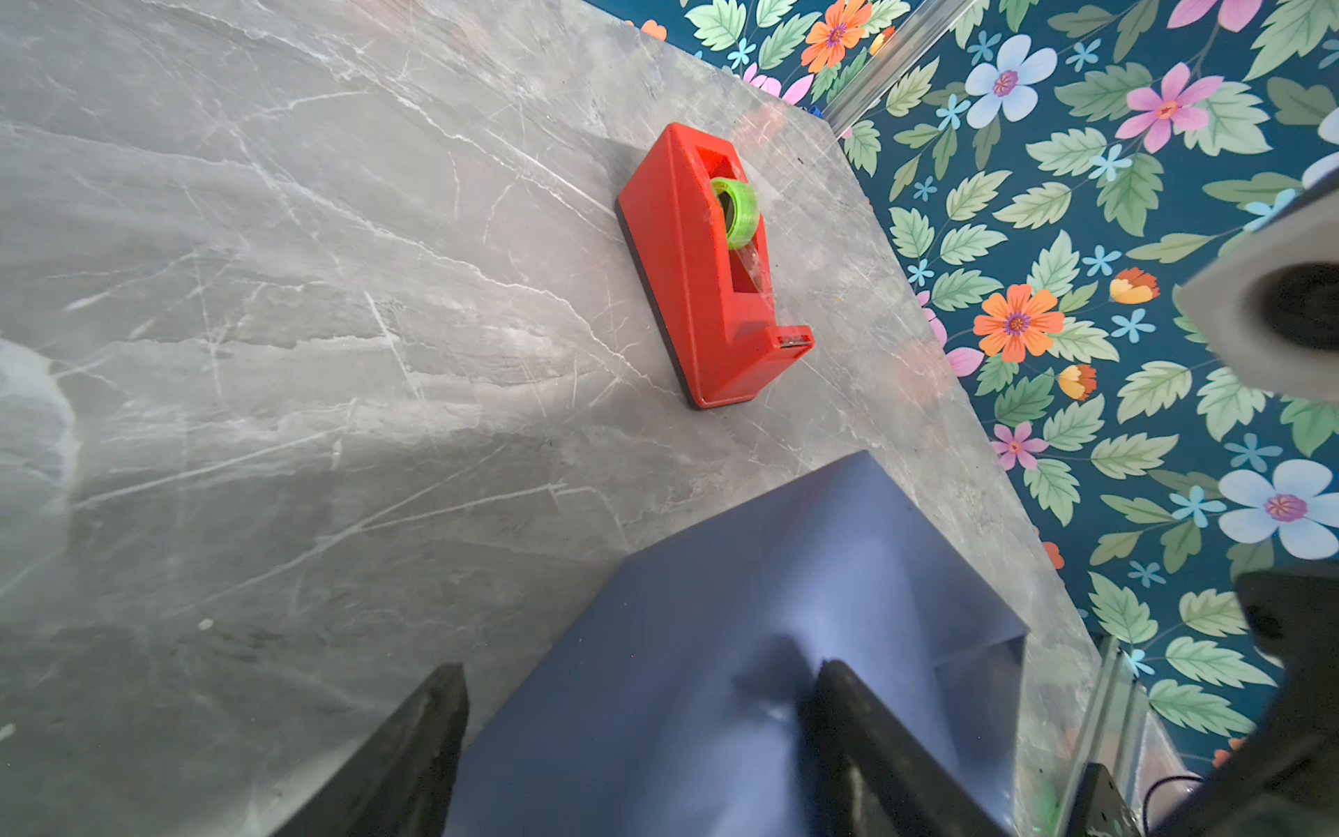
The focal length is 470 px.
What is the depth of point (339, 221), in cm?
21.4
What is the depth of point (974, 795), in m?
0.10
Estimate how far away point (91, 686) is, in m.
0.13
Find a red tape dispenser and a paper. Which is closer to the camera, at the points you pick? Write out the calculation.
Red tape dispenser: pixel (710, 267), depth ≈ 27.3 cm
Paper: pixel (724, 653), depth ≈ 9.5 cm
Compare the depths: 9.5 < 27.3
Answer: paper
